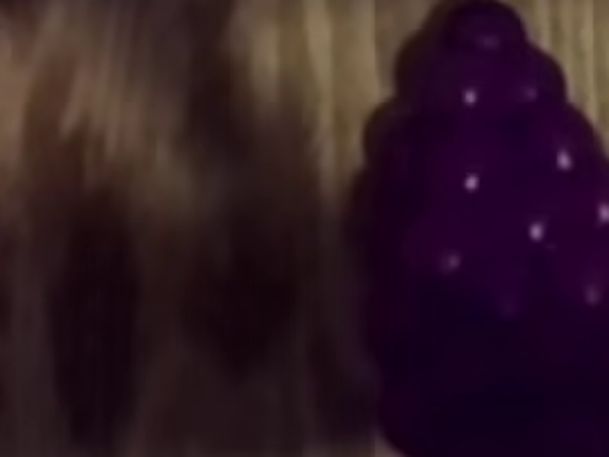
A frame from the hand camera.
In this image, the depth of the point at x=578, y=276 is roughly 8.0 inches.
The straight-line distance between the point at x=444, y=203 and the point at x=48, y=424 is 5.2 inches.
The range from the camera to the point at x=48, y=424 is 9.7 inches.
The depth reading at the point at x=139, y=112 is 9.1 inches.
